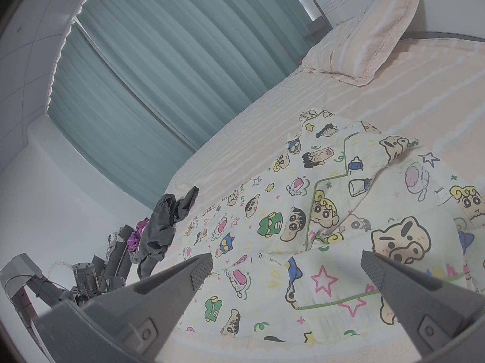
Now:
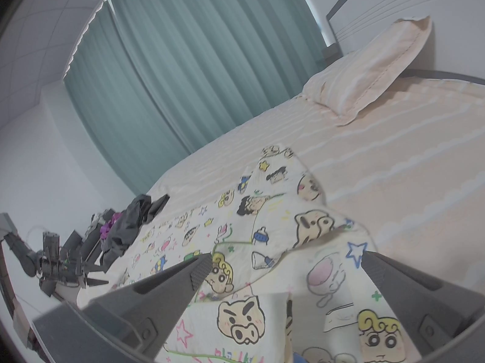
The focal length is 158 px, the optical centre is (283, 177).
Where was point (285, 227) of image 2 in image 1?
[376, 151]
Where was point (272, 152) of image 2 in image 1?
[310, 115]
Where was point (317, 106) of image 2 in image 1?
[328, 75]
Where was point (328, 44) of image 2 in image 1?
[313, 19]
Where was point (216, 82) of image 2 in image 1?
[207, 74]
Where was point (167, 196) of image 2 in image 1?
[195, 188]
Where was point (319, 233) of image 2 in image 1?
[402, 149]
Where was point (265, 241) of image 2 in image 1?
[360, 168]
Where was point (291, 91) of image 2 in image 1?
[285, 69]
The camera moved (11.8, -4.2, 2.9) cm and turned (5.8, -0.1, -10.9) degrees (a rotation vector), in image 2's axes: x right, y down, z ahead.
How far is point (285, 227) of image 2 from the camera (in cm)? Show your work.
Same point in image 1: (376, 151)
Lens distortion: too large to triangulate
Depth: about 15.5 cm
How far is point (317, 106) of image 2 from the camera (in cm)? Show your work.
Same point in image 1: (328, 75)
Lens distortion: too large to triangulate
Depth: about 57.0 cm
